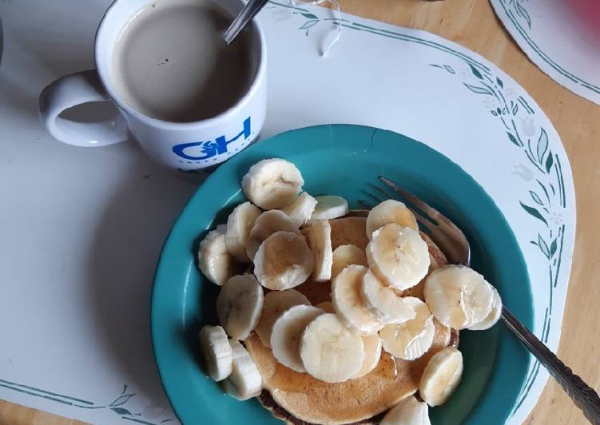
How far would I have to move to get from the pancake seen at (350, 392) to the coffee mug handle seen at (74, 97) in a straight line?
Options: 11.6 centimetres | 20.3 centimetres
=> 20.3 centimetres
Estimate the distance between the camera and the sliced banana topping seen at (353, 301).
Options: 44.1 centimetres | 97.0 centimetres | 9.1 centimetres | 20.1 centimetres
=> 44.1 centimetres
What is the distance between the point at (5, 193) and the sliced banana topping seen at (353, 301), measured point to point?
Options: 31.1 centimetres | 21.1 centimetres
=> 21.1 centimetres
Estimate the distance between the camera and the pancake seen at (350, 392).
Options: 23.8 centimetres | 46.0 centimetres
=> 46.0 centimetres
Would the banana slice seen at (331, 350) be more than 100 centimetres from the camera in this shot?
Options: No | Yes
=> No
distance from camera to the coffee mug handle seen at (74, 97)?
Options: 43.5 centimetres | 71.6 centimetres
=> 43.5 centimetres
